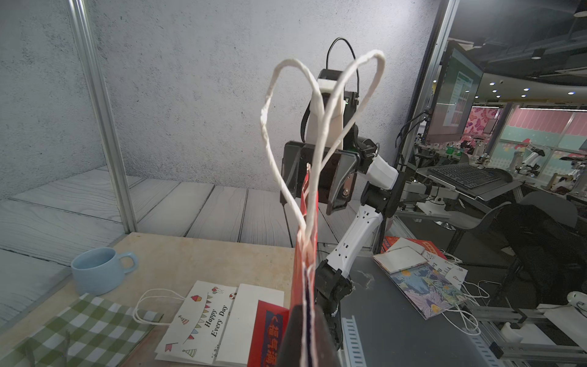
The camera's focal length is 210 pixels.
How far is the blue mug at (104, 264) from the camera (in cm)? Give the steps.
Physical size ≈ 11.3 cm
Edge pixels: (101, 247), (109, 290)
Size in the image = √((109 - 101)² + (290 - 247)²) = 44 px
Depth = focal length · physical size / size in the image = 210 · 11.3 / 44 = 53.9 cm
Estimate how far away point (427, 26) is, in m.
0.588
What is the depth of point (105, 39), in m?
0.596
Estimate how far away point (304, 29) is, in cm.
59.1
